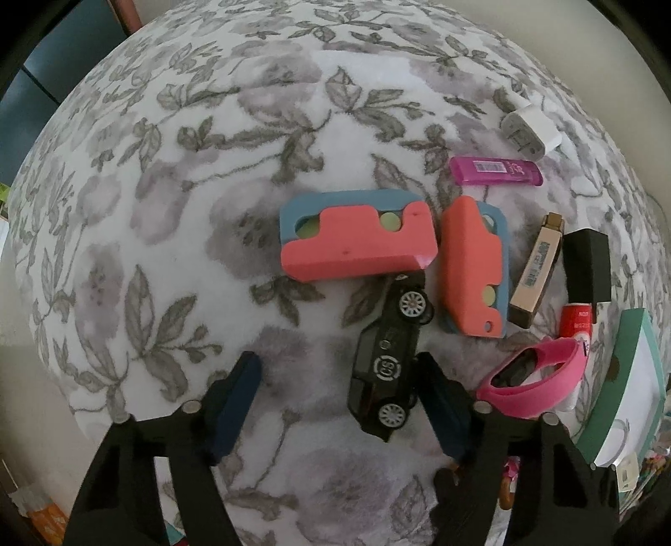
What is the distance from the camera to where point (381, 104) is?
14.2cm

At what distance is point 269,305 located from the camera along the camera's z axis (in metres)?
0.12

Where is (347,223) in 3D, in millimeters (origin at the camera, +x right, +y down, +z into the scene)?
(6, -29, 111)

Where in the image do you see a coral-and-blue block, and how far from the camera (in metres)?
(357,239), 0.110 metres

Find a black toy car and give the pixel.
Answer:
[387,357]

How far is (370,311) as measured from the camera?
12.6 cm

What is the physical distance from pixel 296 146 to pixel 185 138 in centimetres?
8.4

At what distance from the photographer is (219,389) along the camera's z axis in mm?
81

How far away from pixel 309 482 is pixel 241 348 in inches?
3.32

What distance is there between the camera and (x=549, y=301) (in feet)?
0.43

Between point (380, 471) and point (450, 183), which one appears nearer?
point (380, 471)

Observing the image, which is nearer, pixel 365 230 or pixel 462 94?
pixel 365 230

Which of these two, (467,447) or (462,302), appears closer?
(467,447)

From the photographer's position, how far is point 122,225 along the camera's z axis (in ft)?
0.42

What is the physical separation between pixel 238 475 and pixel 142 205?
17.8 cm

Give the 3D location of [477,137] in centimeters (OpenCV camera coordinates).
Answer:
(10.4, -11.0, 14.3)

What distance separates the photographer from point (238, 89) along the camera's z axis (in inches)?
5.56

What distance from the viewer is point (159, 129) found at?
0.14 meters

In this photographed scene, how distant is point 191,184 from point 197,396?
0.12 m
